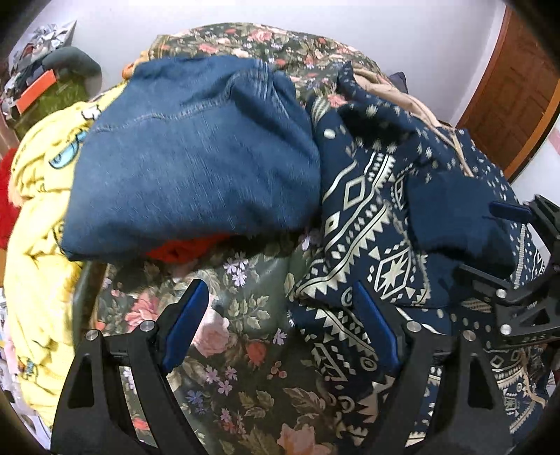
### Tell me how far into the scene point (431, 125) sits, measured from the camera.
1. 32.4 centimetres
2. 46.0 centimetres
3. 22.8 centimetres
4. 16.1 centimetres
3.

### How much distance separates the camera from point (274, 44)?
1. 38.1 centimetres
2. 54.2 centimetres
1.

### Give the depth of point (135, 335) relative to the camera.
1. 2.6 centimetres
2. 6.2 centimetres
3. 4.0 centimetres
2.

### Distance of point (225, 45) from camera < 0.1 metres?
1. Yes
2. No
2.

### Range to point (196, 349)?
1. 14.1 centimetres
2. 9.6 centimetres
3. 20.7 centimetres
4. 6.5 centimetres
1.

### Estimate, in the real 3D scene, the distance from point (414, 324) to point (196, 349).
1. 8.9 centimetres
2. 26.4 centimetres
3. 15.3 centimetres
3.

